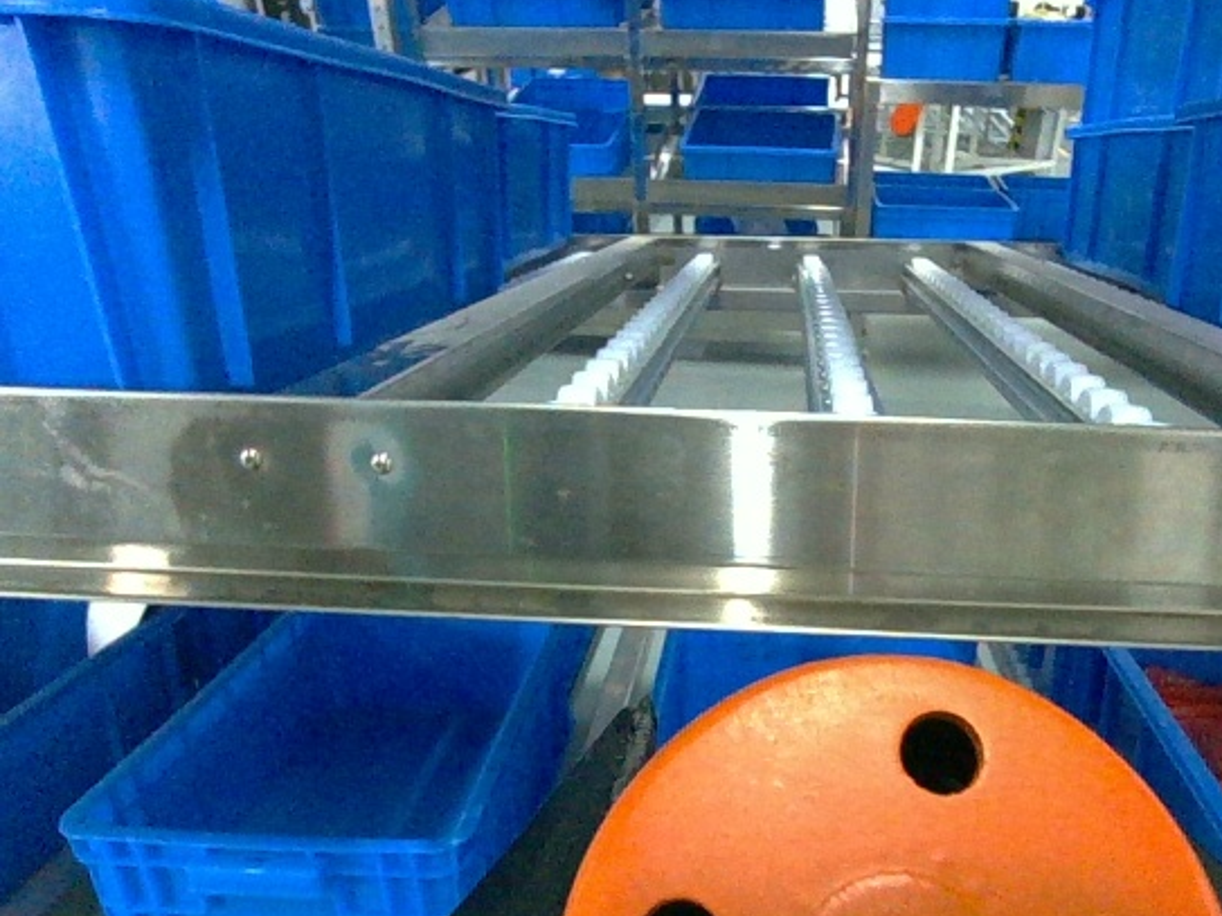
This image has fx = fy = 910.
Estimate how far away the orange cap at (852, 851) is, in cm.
6.5
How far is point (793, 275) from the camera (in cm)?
122.1
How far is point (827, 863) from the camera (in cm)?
6.3
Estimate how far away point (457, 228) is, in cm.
69.8
